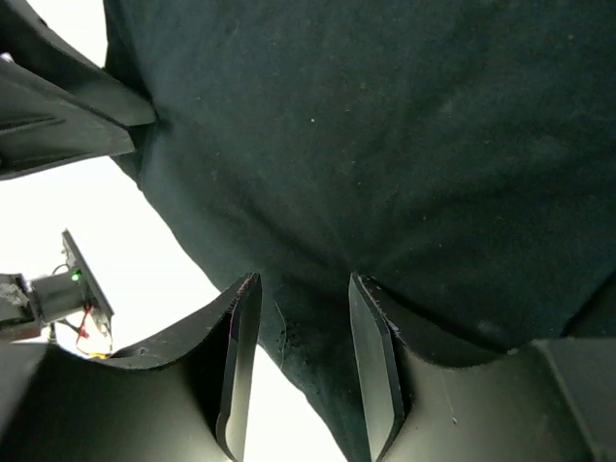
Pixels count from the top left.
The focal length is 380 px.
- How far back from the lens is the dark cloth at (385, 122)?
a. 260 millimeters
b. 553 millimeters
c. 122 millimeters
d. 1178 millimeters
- c
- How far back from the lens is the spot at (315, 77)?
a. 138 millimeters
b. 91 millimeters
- a
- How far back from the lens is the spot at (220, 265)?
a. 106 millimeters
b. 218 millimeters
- b
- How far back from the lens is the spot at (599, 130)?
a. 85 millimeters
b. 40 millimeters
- a
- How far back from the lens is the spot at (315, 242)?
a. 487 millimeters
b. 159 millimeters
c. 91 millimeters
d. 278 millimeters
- b
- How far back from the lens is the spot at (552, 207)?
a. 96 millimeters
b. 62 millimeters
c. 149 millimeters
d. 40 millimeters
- a
